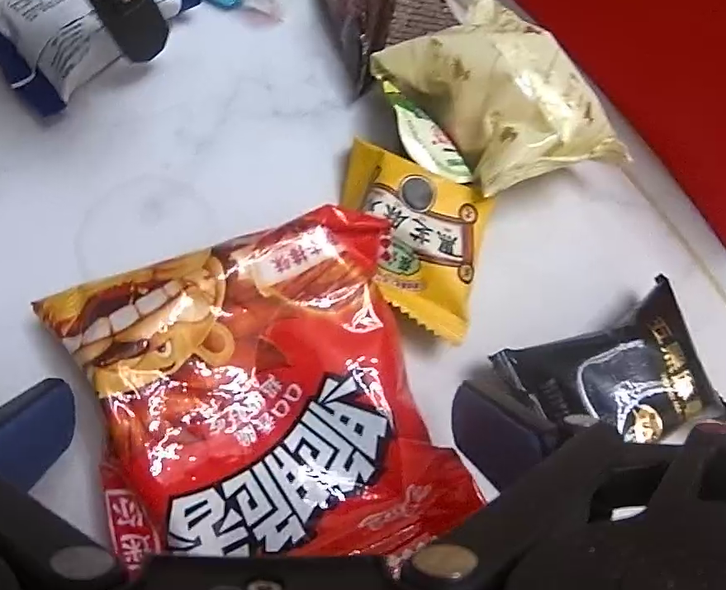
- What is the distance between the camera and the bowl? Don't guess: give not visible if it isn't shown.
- not visible
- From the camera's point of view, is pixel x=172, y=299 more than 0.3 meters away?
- nope
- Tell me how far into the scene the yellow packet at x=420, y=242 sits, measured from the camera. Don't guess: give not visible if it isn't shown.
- 0.18 meters
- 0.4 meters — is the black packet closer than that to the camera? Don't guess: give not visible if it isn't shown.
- yep
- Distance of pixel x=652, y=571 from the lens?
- 0.06 meters
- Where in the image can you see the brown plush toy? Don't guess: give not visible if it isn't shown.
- not visible
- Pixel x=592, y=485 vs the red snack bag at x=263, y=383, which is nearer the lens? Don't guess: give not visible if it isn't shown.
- pixel x=592, y=485
